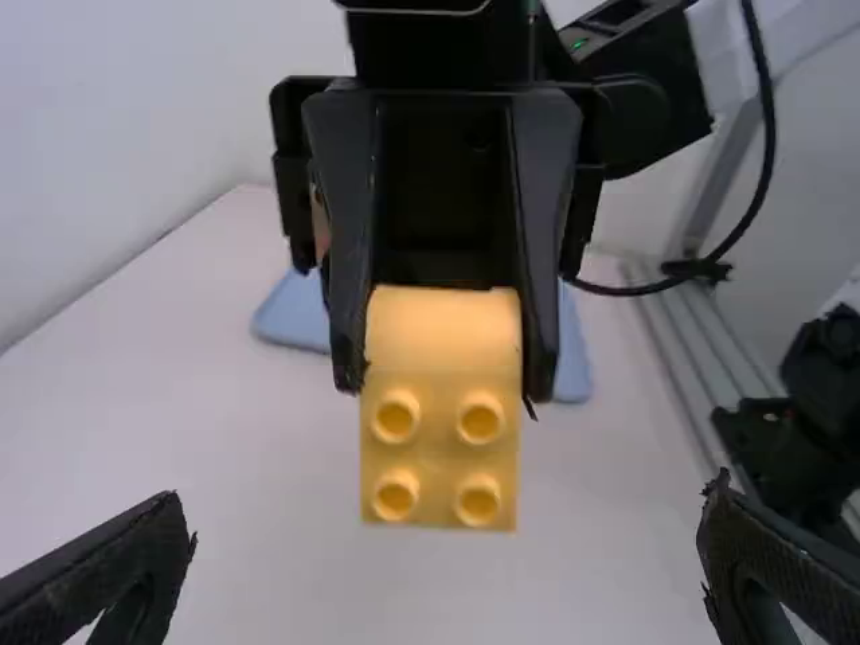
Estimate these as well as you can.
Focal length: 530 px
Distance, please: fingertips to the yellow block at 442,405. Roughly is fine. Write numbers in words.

two centimetres

